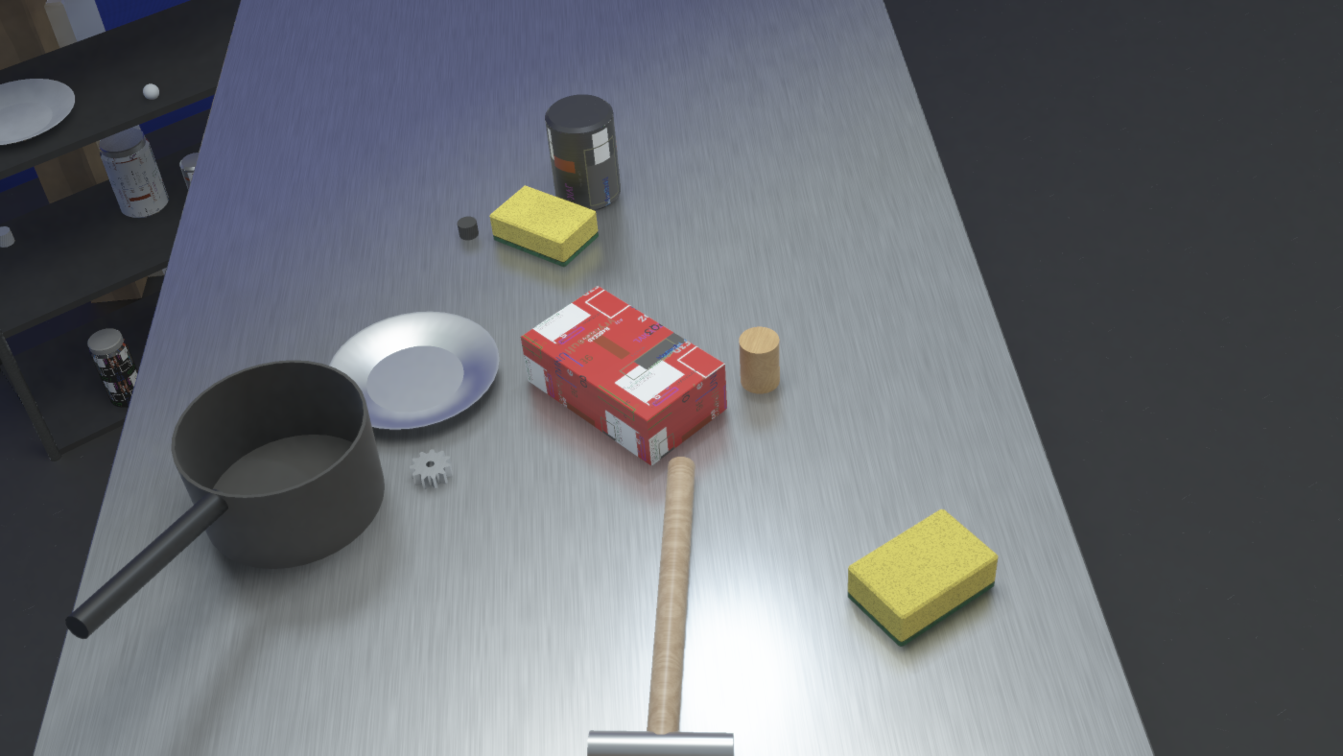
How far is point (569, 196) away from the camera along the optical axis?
1.659 meters

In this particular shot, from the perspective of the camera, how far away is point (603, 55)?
1.915 meters

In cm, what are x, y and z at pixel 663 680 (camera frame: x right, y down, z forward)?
(-0.6, 23.7, 117.5)

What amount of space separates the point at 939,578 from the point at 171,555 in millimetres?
618

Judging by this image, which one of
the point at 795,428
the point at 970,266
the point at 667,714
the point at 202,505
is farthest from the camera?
the point at 970,266

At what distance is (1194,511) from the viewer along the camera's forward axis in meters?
2.503

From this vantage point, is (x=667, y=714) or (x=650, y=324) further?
(x=650, y=324)

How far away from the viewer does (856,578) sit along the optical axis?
1226 mm

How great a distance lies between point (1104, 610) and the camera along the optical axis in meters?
2.366

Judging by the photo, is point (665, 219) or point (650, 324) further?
point (665, 219)

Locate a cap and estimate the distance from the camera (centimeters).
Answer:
(467, 228), 163.6 centimeters

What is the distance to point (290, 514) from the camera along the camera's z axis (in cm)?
127.2

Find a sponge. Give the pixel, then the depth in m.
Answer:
(544, 225), 1.600 m

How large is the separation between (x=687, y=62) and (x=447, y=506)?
770 mm

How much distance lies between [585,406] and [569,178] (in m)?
0.336

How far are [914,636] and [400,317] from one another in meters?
0.629

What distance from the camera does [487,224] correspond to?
1.666m

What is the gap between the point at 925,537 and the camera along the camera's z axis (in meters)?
1.247

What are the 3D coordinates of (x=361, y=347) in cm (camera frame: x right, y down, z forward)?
(-31.1, -3.0, 150.6)
